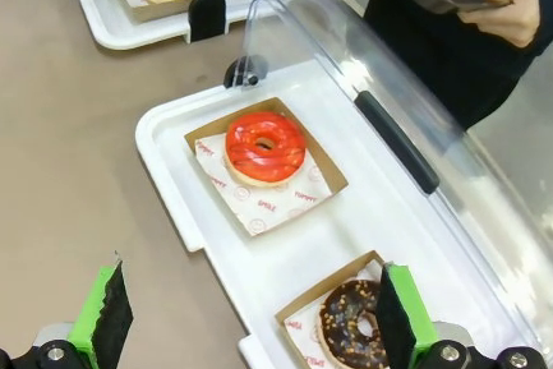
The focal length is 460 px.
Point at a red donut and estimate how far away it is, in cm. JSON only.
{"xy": [263, 141], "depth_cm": 51.1}
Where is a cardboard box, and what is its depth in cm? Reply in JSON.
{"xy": [144, 10], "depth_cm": 63.0}
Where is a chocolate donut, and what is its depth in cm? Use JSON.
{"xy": [351, 303], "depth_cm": 41.4}
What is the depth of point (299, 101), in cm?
58.4
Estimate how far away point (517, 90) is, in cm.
208.2
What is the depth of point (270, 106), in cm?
54.7
